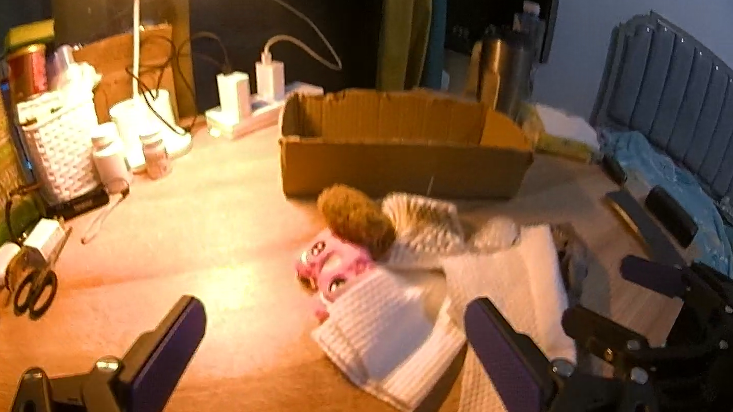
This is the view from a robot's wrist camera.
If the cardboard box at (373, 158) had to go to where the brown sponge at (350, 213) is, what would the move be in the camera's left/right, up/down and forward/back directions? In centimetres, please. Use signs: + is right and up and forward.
-2.4, -4.8, -5.7
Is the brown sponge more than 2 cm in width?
yes
